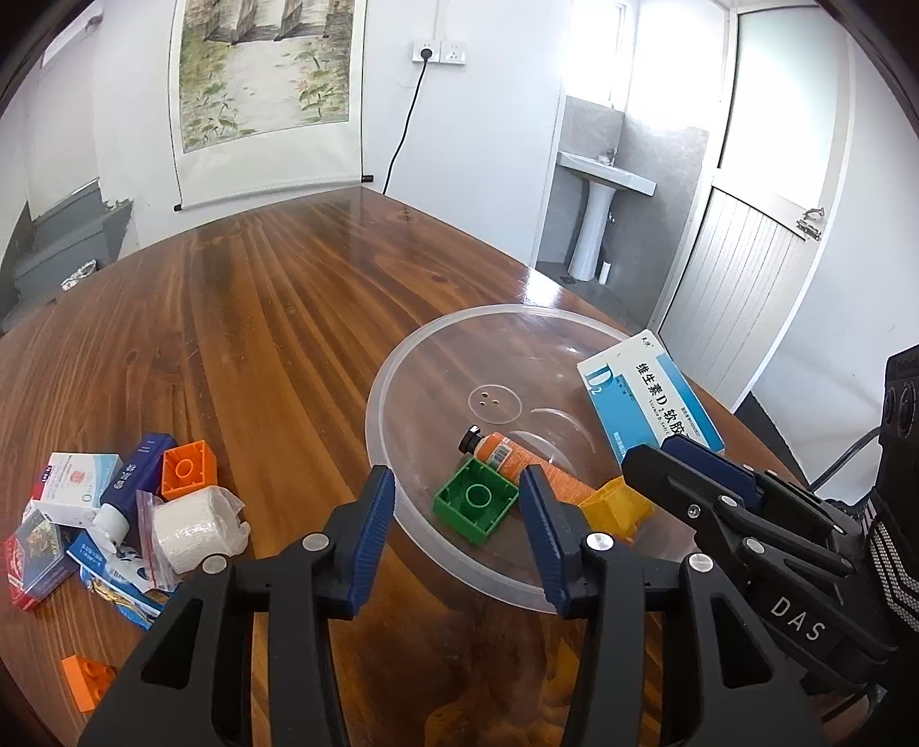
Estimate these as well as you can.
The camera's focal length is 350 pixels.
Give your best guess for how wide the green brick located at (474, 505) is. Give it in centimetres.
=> roughly 3.4 cm
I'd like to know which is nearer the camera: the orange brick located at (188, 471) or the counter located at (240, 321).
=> the orange brick
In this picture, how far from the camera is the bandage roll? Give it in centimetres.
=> roughly 12.1 cm
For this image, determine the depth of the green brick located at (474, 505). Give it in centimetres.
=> roughly 16.0 cm
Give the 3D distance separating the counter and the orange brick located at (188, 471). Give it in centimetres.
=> roughly 17.5 cm
